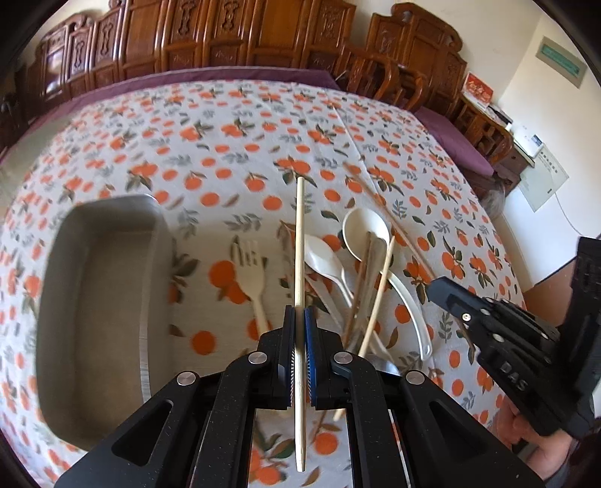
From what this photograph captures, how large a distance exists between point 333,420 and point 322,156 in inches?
12.79

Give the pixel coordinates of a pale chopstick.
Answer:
[298,240]

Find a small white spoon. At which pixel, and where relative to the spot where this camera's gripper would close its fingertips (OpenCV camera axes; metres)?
(322, 259), offset (0.021, -0.031, 0.079)

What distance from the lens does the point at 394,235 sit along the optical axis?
0.267m

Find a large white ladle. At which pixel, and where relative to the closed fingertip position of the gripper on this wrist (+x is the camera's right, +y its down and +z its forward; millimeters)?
[366, 229], offset (71, -63, 111)

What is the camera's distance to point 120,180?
0.228 meters

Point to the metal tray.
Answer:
(94, 292)

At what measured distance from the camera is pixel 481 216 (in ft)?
1.174

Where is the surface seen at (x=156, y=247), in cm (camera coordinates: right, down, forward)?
(-10.6, -0.5, 14.6)

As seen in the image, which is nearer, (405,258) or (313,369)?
(313,369)

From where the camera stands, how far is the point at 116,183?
0.734 ft

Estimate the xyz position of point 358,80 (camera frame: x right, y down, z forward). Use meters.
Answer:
(0.231, -0.692, 0.703)

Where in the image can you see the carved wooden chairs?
(233, 41)

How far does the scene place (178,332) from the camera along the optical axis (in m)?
0.166

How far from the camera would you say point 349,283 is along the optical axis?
0.222 meters

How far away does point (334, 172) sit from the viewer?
0.304 metres

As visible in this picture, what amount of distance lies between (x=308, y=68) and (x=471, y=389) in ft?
4.320

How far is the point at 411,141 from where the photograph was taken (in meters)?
0.431

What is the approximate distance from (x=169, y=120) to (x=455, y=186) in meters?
0.565

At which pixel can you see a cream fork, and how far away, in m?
(254, 273), 0.205 m

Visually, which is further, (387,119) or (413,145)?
(387,119)

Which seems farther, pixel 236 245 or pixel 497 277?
pixel 497 277

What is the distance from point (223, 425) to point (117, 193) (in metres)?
0.298
